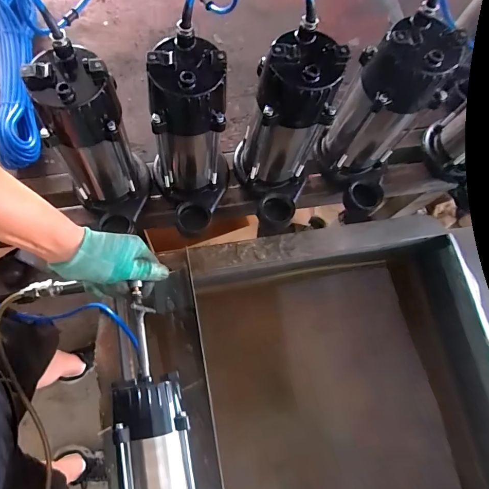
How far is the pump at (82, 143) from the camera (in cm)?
48.8
